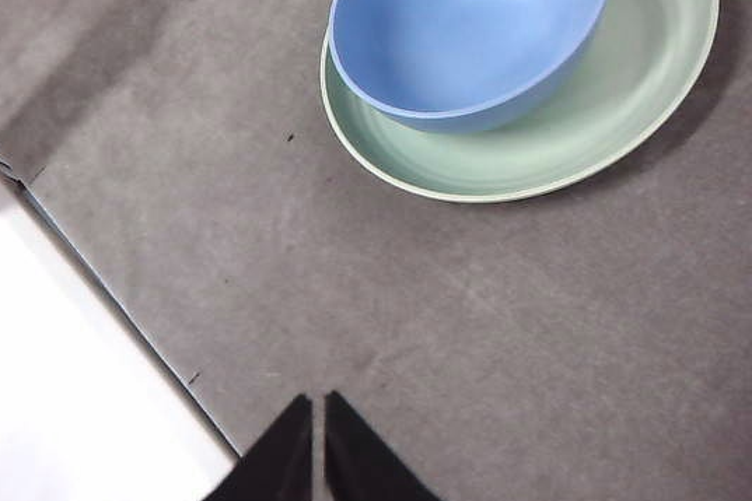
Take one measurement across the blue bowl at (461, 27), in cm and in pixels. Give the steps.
Actual size ≈ 13.2 cm
Edge pixels: (331, 30), (593, 30)
Size in pixels = 593 − 331 = 262 px
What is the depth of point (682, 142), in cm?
30.1
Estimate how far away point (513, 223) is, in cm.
32.2
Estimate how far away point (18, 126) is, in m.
0.506
